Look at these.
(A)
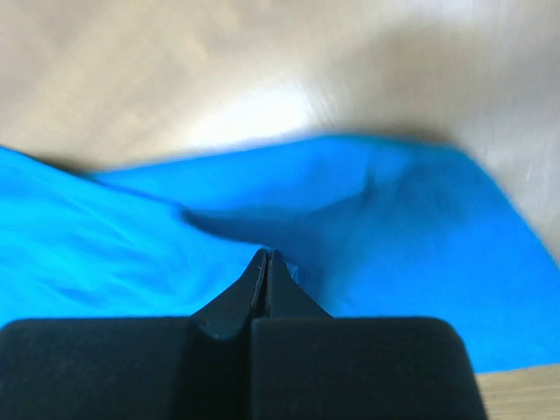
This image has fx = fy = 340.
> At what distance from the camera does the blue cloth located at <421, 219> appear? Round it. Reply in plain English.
15 cm from the camera.
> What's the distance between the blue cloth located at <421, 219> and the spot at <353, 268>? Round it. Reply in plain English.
Somewhere around 4 cm.
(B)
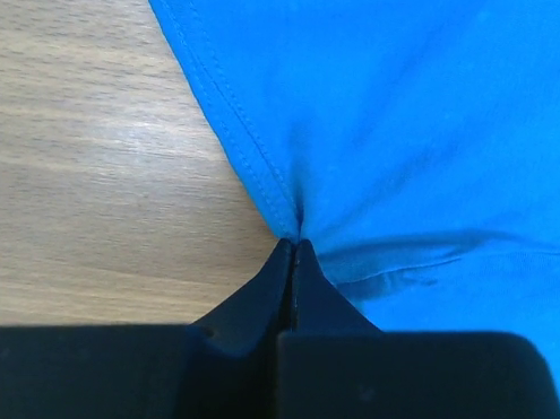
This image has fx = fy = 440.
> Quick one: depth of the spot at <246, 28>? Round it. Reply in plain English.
Estimated at 12 cm.
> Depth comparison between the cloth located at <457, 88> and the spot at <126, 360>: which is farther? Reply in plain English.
The cloth located at <457, 88>, by depth.
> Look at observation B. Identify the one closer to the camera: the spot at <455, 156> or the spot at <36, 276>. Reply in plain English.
The spot at <455, 156> sits closer.
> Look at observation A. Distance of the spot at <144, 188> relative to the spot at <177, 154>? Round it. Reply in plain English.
Somewhere around 3 cm.
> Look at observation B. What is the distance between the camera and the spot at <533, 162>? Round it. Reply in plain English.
14 cm from the camera.
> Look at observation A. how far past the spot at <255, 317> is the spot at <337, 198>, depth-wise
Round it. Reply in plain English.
The gap is 8 cm.
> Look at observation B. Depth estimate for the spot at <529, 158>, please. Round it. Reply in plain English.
13 cm.
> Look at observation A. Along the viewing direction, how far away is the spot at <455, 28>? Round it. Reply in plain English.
Looks like 12 cm.
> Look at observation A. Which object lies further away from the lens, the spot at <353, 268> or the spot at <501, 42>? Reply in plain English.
It would be the spot at <353, 268>.
